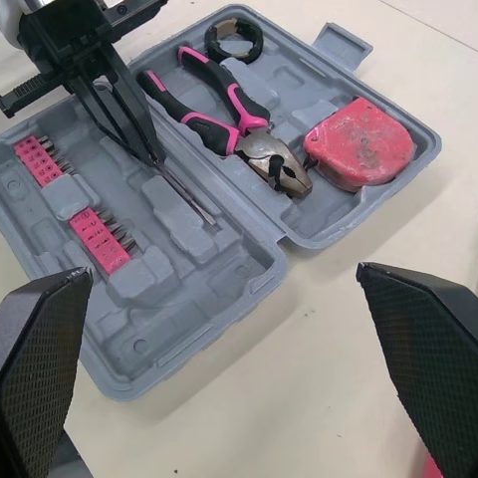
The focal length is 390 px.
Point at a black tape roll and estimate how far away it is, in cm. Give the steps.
Pixel: (228, 27)
Endpoints: (205, 40), (263, 40)
Apparent span = 263 − 205 = 58 px
True span ≈ 4.5 cm
Depth = focal length × true span / apparent span = 390 × 4.5 / 58 = 30.3 cm
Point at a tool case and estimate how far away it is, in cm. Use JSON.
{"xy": [195, 276], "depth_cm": 22.5}
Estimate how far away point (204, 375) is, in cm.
20.9
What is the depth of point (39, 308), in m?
0.071
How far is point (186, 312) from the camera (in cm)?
21.8
